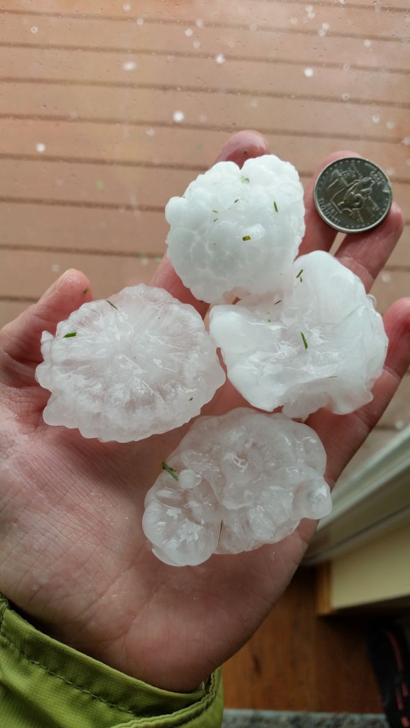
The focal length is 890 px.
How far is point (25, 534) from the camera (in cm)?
24.0
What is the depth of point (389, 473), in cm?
29.8
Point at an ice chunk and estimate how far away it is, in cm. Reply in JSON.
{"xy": [129, 367], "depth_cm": 24.7}
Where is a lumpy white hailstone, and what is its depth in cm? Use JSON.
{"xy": [235, 486], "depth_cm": 24.5}
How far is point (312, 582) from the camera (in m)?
0.358
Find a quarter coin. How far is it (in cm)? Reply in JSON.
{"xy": [352, 194], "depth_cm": 28.6}
